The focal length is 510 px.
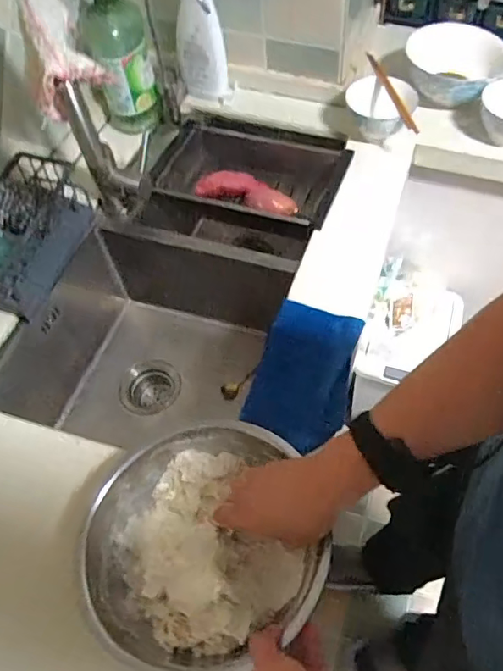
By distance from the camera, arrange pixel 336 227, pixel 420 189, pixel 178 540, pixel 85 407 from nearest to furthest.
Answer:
pixel 178 540, pixel 85 407, pixel 420 189, pixel 336 227

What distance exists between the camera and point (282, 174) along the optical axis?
3.346 feet

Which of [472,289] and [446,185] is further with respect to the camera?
[472,289]

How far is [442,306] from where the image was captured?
1.258 m

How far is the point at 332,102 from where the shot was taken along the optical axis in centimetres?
102.2

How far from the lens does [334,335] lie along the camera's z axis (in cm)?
73.0

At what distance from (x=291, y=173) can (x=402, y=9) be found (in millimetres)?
501

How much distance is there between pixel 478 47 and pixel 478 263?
437 mm

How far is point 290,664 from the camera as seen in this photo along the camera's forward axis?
423mm

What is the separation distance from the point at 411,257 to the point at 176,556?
90.4 centimetres

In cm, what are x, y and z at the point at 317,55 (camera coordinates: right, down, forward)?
(13.1, -53.2, 100.5)

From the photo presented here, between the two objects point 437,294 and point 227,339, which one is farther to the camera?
point 437,294

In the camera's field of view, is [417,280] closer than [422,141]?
No

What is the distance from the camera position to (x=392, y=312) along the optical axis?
117.2cm

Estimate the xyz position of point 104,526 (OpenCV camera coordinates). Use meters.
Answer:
(-0.162, 0.215, 0.588)

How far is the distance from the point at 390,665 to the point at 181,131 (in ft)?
4.154

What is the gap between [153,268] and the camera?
1046mm

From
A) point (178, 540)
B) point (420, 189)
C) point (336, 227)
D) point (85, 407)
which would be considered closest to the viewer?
point (178, 540)

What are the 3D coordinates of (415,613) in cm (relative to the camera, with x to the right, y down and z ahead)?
(39.7, 67.4, 117.2)

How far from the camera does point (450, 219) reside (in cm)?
109.0

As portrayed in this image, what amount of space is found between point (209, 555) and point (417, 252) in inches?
34.89

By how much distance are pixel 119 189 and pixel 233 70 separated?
1.256 feet

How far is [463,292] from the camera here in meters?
1.224
